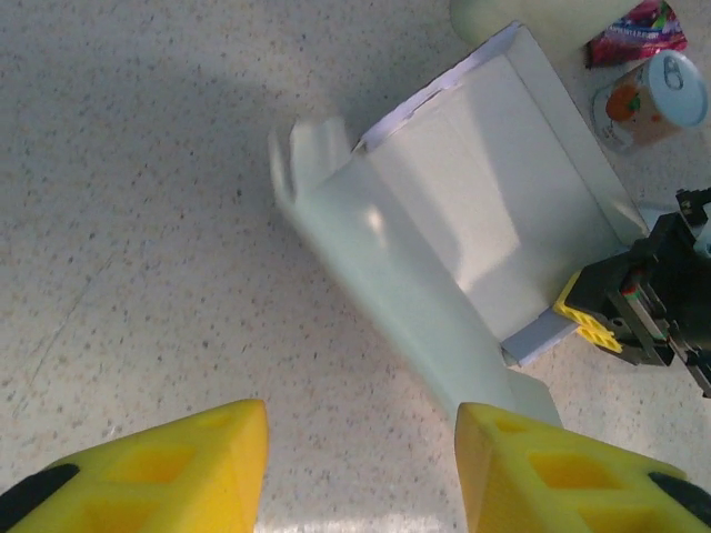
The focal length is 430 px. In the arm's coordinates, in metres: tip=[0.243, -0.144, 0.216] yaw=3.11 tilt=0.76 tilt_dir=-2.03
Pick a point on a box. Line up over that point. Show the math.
Box: at (467, 222)
Spot straight below the gripper: (247, 377)
Gap right in the image ≈ 0.151 m
Gap up in the image ≈ 0.113 m
Image right, in the arm's axes = (cos(yaw), sin(yaw)) = (cos(3.11), sin(3.11)) = (-1.000, 0.032)
Image up, in the arm's axes = (-sin(yaw), cos(yaw)) = (-0.032, -1.000)
Move = gap right × image right + gap up × image up = 0.151 × (-1.000, 0.032) + 0.113 × (-0.032, -1.000) = (-0.155, -0.108) m
Goal = tip + move = (0.243, -0.144) + (-0.155, -0.108) = (0.088, -0.252) m
Length of the move = √((-0.155)² + (-0.108)²) = 0.189 m
Lined up before the move (within 0.02 m)? 0.189 ≥ 0.02, so no
